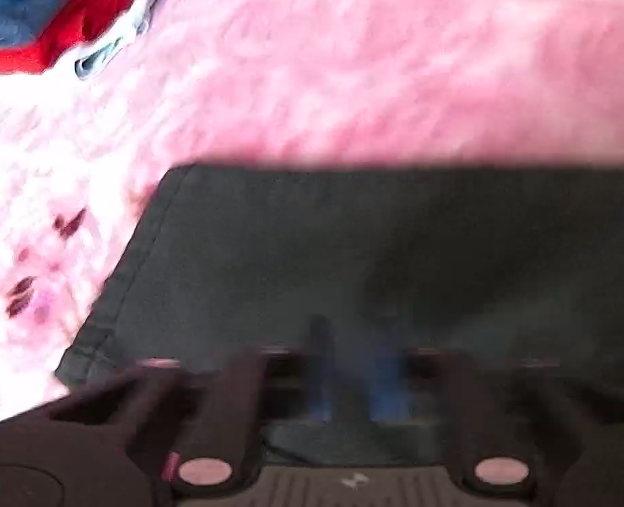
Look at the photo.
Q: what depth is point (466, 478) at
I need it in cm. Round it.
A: Close to 6 cm.
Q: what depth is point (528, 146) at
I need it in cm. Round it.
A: Close to 21 cm.
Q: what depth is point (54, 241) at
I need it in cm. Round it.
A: Close to 28 cm.
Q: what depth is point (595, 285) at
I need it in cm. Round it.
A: Close to 17 cm.
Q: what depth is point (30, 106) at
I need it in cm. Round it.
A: Close to 40 cm.
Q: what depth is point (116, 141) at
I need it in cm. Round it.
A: Close to 32 cm.
